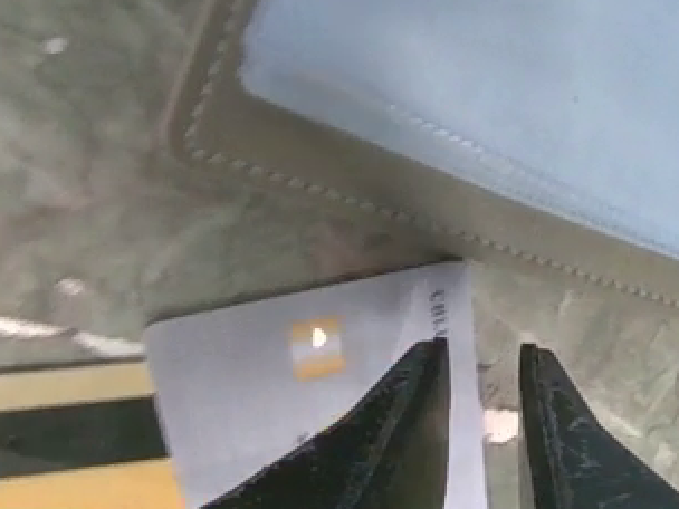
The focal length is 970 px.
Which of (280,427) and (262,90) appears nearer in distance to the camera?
(262,90)

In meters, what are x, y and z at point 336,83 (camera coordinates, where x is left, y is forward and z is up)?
(0.000, 0.128, 0.022)

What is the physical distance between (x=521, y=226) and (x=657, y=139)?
0.030 meters

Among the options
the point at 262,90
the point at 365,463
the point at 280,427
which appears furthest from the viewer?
the point at 280,427

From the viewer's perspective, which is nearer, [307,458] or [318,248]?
[307,458]

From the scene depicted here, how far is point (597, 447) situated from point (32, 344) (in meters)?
0.095

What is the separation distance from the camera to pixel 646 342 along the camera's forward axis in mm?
182

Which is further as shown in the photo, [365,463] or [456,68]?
[456,68]

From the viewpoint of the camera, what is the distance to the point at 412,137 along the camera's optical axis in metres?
0.139

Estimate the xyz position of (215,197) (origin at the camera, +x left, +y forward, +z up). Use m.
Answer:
(0.018, 0.154, 0.009)

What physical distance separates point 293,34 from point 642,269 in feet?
0.279

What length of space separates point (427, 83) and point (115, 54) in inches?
1.74

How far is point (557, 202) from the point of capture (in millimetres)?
143

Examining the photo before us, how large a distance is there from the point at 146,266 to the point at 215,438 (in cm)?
3.3

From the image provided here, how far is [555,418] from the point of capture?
105mm

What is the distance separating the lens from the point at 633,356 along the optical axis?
0.600 feet

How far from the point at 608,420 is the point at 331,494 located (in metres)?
0.115

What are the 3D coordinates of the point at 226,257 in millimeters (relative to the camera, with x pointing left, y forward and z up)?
(17, 158, -1)

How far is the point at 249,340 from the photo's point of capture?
0.535 ft

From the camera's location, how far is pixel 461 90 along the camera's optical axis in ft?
0.435

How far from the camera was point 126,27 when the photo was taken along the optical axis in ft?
0.462

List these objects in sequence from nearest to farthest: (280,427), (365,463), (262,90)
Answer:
(365,463), (262,90), (280,427)

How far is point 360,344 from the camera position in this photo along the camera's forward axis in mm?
167
